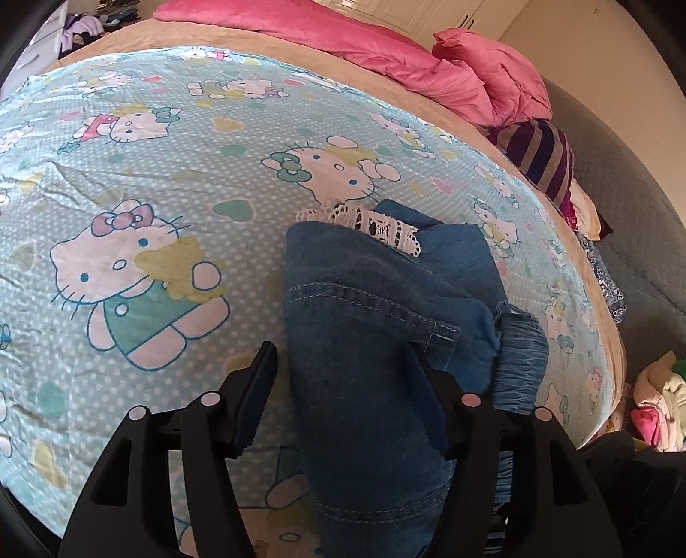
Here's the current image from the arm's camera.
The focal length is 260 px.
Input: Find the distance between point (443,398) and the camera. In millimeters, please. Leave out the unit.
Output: 75
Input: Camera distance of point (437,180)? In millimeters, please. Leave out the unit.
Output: 301
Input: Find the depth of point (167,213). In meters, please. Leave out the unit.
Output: 0.138
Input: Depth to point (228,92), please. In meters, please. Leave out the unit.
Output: 0.237
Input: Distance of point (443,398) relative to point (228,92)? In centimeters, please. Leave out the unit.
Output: 35.6
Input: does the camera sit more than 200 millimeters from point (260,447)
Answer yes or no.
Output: No.
